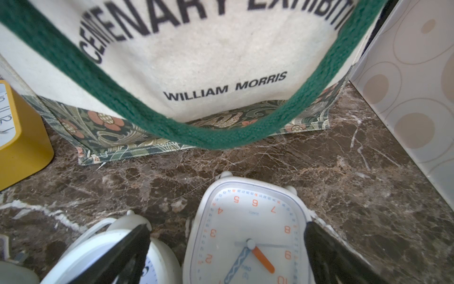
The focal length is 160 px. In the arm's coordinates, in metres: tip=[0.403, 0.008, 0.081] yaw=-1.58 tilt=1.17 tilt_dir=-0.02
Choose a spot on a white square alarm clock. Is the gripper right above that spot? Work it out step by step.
White square alarm clock: pixel (248, 228)
Going straight down, the gripper lands at: (225, 242)
Gap right in the image: about 0.018 m
Gap up in the image: about 0.009 m
Image right, in the arm's axes = (cos(yaw), sin(yaw)) = (cos(-1.58), sin(-1.58)) = (-0.009, -1.000)
Image up, in the arm's axes = (-sin(yaw), cos(yaw)) = (1.000, -0.009)
Move = gap right * image right + gap up * image up = 0.018 * (-0.009, -1.000) + 0.009 * (1.000, -0.009) = (0.009, -0.018) m
Goal = tip + move = (0.403, 0.008) + (0.009, -0.018) = (0.412, -0.010) m
Length of the move = sqrt(0.009^2 + (-0.018)^2) = 0.02012 m
Lined up (within 0.02 m)? 0.02012 >= 0.02, so no
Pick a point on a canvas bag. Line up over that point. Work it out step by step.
Canvas bag: pixel (196, 61)
Going straight down, the gripper lands at: (225, 242)
Gap right in the image: about -0.021 m
Gap up in the image: about 0.078 m
Image right, in the arm's axes = (cos(yaw), sin(yaw)) = (cos(-1.58), sin(-1.58)) = (-0.009, -1.000)
Image up, in the arm's axes = (-sin(yaw), cos(yaw)) = (1.000, -0.009)
Move = gap right * image right + gap up * image up = -0.021 * (-0.009, -1.000) + 0.078 * (1.000, -0.009) = (0.078, 0.020) m
Goal = tip + move = (0.403, 0.008) + (0.078, 0.020) = (0.481, 0.028) m
Length of the move = sqrt(0.078^2 + 0.020^2) = 0.081 m
Lined up before moving (within 0.02 m)? 0.081 >= 0.02, so no
